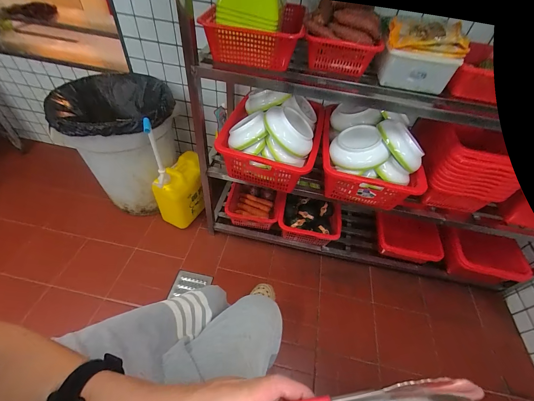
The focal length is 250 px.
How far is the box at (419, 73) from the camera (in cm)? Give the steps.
Opposite edges: (375, 59), (454, 73)
Physical span ~ 25.9 cm
Apparent span = sqrt((454 - 375)**2 + (73 - 59)**2) = 80 px
Depth = focal length * physical span / apparent span = 250 * 25.9 / 80 = 80.9 cm
